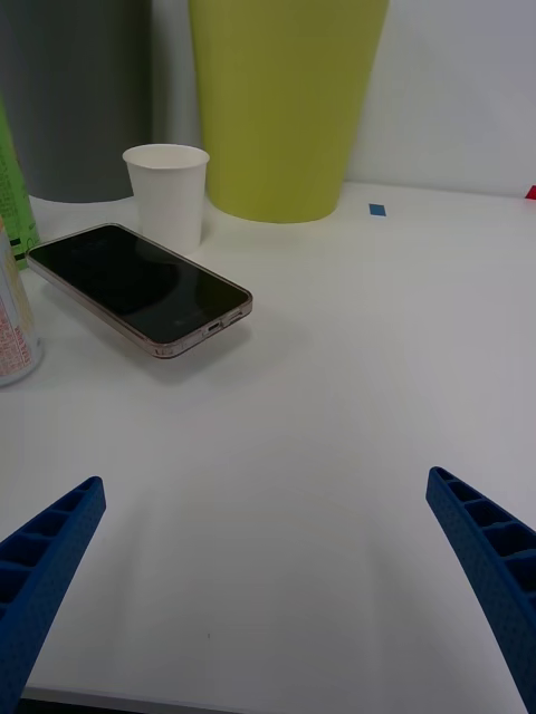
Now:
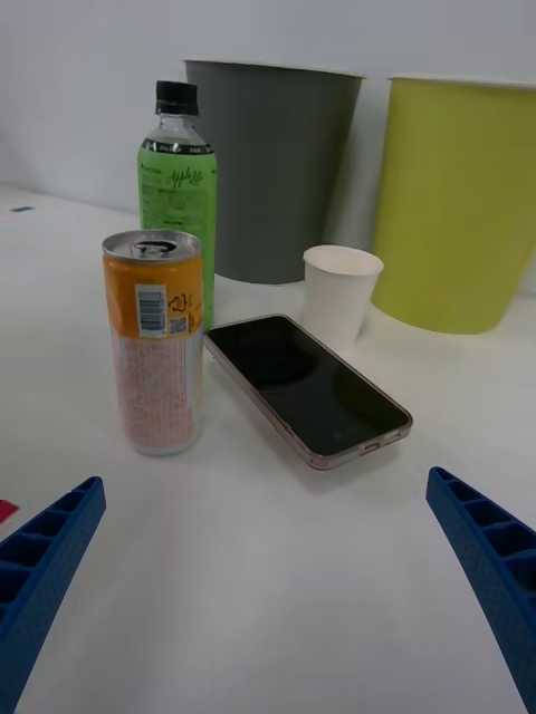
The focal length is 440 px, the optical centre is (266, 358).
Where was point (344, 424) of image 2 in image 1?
[185, 312]
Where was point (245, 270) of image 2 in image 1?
[71, 189]
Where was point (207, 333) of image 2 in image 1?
[28, 253]
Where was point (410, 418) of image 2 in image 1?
[249, 296]
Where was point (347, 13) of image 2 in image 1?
out of view
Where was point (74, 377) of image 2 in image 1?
out of view
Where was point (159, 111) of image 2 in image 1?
out of view
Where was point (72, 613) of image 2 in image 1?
out of view
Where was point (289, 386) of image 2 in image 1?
[126, 288]
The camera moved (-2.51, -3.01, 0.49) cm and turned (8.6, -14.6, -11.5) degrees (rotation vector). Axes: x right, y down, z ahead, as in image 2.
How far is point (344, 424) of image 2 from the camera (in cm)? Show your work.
In image 1: (185, 312)
Lens distortion: small
With the camera's turn undone = (185, 312) rotated by (-8.6, 14.6, 11.5) degrees = (302, 375)
Disparity in y = 375 − 424 = -49 px
Pixels from centre = 375 − 358 = 17 px
Depth = (focal length × move down − pixels from centre × move ahead) / disparity = (440 × (-3.01) − 17 × 0.49) / (-49) = (-1324.4 − 8.33) / (-49) = -1332.73 / (-49) = 27.2 cm
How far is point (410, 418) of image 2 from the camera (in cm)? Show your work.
In image 1: (249, 296)
Lens distortion: small
With the camera's turn undone = (249, 296) rotated by (-8.6, 14.6, 11.5) degrees = (368, 371)
Disparity in y = 371 − 418 = -47 px
Pixels from centre = 371 − 358 = 13 px
Depth = (focal length × move down − pixels from centre × move ahead) / disparity = (440 × (-3.01) − 13 × 0.49) / (-47) = (-1324.4 − 6.37) / (-47) = -1330.77 / (-47) = 28.3 cm
